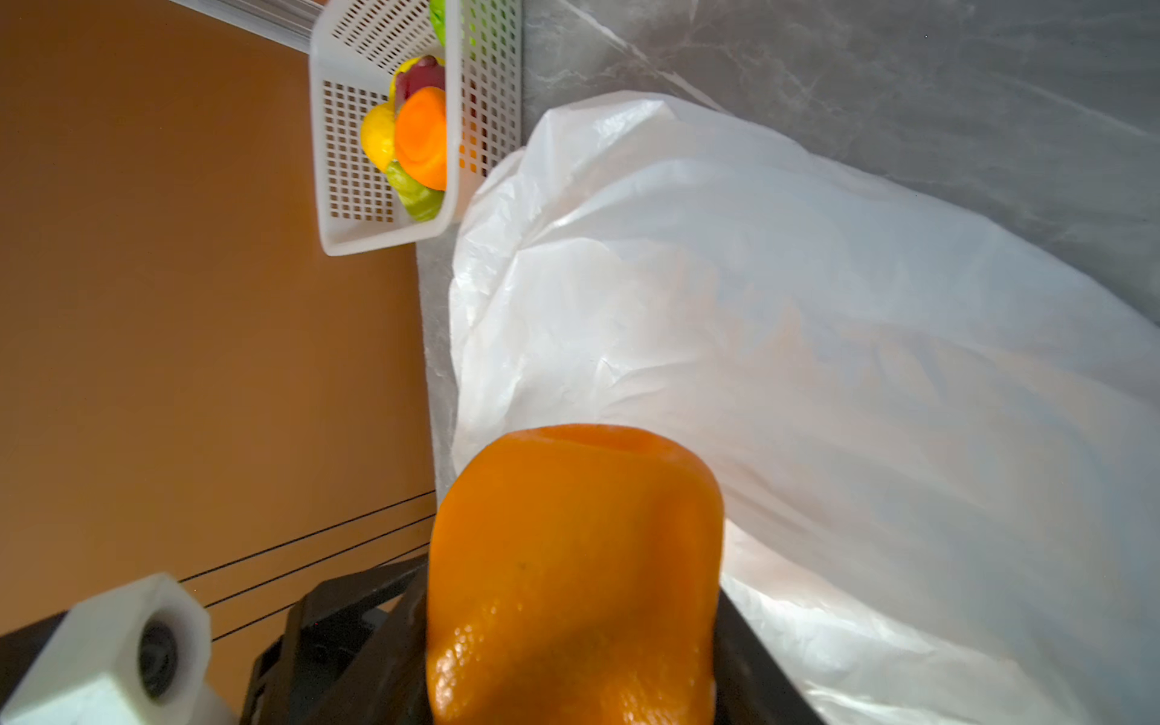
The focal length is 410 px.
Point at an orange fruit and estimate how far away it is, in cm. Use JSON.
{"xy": [582, 517], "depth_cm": 7.0}
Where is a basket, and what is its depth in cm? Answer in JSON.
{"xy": [368, 34], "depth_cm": 49.3}
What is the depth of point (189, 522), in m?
0.45
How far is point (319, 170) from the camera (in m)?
0.54
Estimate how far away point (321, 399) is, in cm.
54.3
